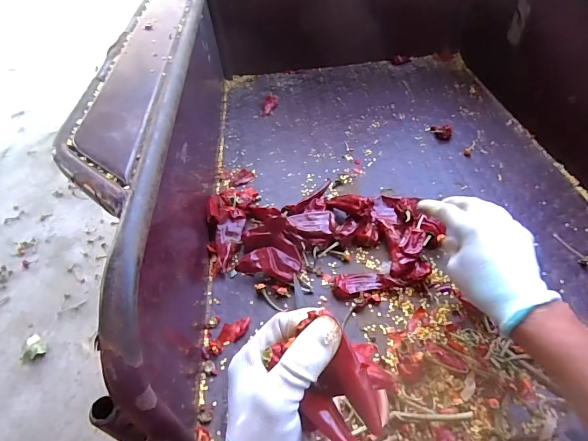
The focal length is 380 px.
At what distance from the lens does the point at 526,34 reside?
23.74 inches

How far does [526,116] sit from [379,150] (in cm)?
26.5

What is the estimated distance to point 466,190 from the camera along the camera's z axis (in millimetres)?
554

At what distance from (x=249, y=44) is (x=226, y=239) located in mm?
530

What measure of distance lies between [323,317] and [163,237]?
1.102 feet

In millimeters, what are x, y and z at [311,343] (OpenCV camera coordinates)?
(11, 76, 232)

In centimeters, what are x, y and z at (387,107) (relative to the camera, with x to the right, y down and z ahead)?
(18.3, -22.1, 73.8)

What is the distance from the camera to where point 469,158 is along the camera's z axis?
60.9 centimetres

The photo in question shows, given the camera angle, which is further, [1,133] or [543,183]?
[1,133]

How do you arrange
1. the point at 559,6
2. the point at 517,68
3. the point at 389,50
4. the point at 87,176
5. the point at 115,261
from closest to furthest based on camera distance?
the point at 115,261 < the point at 87,176 < the point at 559,6 < the point at 517,68 < the point at 389,50

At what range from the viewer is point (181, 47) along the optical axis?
0.441 meters

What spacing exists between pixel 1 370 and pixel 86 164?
0.843 meters

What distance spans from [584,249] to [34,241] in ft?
4.231

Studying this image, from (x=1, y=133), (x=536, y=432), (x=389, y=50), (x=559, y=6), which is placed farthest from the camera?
(x=1, y=133)

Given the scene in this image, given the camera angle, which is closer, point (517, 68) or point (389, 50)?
point (517, 68)

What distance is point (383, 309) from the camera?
1.428 feet

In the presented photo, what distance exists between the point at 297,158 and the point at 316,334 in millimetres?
448

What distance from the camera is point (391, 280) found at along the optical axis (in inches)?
17.64

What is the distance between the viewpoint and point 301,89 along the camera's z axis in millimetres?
810

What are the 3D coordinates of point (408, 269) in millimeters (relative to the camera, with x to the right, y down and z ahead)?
(137, 59, 450)

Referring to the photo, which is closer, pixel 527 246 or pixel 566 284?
pixel 527 246

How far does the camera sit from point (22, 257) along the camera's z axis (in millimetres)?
1066

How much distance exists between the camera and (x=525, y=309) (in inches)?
11.85
